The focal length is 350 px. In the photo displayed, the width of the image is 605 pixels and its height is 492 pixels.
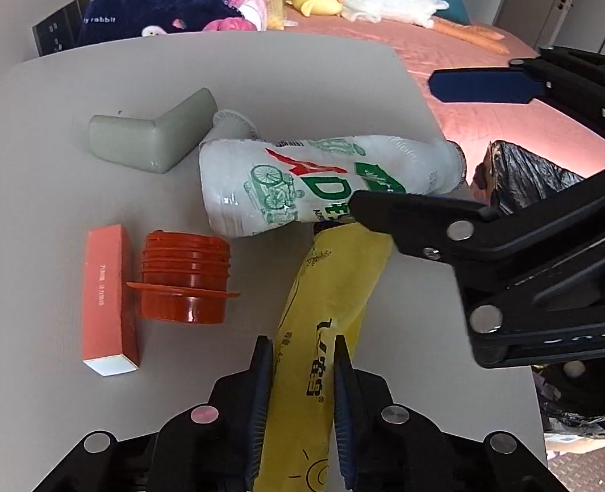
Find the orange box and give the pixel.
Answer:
(110,300)

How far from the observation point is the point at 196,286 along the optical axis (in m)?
0.119

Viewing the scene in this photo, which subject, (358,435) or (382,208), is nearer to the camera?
(358,435)

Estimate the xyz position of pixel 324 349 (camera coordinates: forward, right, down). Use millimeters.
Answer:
(119, 8, 36)

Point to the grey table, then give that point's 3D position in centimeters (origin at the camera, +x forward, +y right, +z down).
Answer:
[16,226], at (16.5, -17.8, -1.6)

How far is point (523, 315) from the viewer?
0.219ft

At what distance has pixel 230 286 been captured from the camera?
0.160 metres

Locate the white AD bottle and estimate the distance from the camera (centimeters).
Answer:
(317, 181), 15.0 centimeters

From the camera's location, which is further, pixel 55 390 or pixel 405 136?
pixel 405 136

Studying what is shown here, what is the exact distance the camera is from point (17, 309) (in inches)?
5.34

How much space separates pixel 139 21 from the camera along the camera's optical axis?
41.1 centimetres

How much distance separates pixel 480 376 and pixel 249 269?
125 millimetres

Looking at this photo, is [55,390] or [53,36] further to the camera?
[53,36]

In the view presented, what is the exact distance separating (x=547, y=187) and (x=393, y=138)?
0.417m

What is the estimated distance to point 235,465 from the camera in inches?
2.47

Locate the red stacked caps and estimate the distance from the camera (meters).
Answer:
(184, 278), 0.118 meters

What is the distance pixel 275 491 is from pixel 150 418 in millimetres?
61

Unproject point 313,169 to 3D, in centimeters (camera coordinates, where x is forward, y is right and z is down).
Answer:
(15.5, 0.5, -3.5)

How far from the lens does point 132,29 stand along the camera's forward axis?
0.413 meters

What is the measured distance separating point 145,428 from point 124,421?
0.033 ft

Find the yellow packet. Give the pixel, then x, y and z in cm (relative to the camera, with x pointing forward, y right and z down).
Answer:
(330,318), at (12.7, 1.0, 2.7)

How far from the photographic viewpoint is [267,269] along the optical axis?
0.168m
